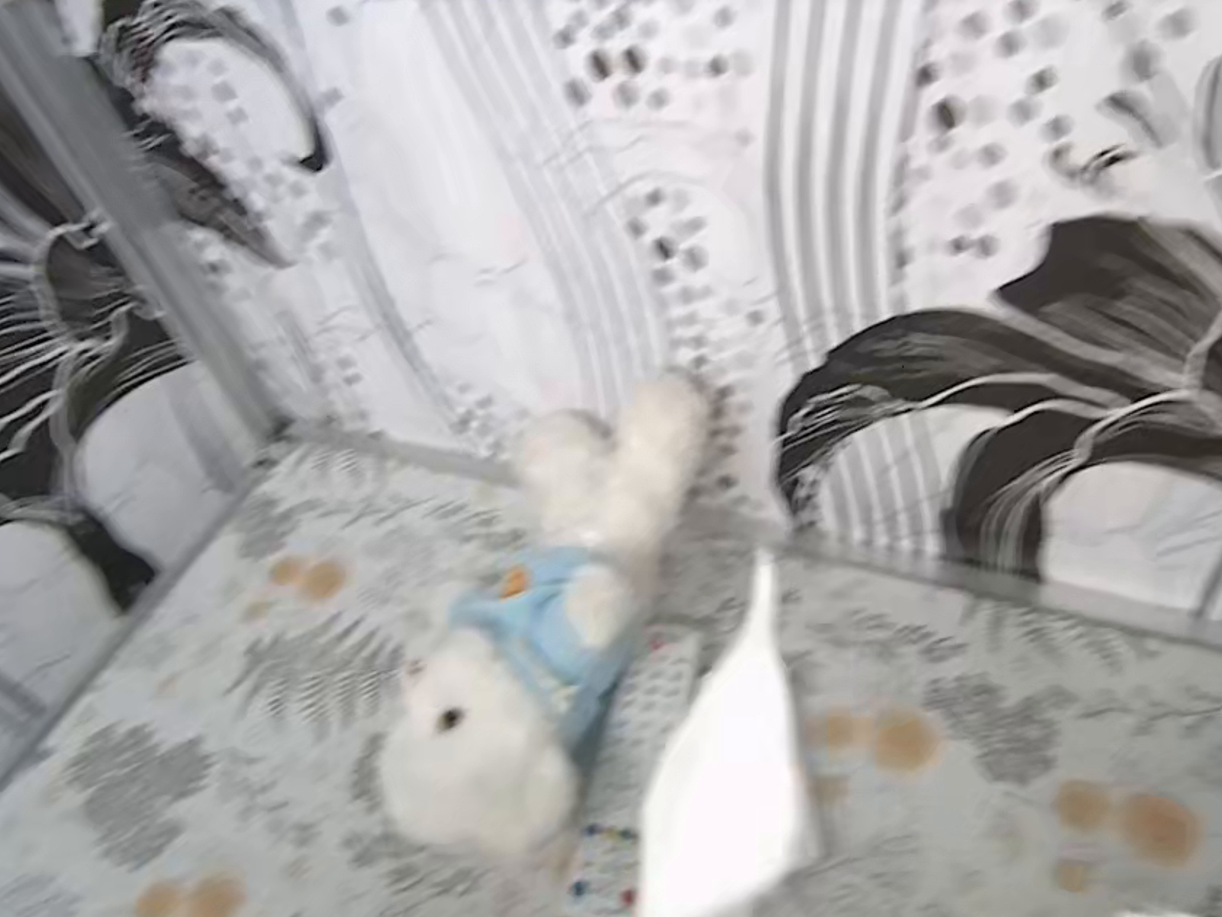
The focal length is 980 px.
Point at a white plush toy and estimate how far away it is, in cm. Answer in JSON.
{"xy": [503, 699], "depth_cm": 56.3}
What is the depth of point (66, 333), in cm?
76.8
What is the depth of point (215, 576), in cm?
80.0
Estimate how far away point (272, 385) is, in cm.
91.5
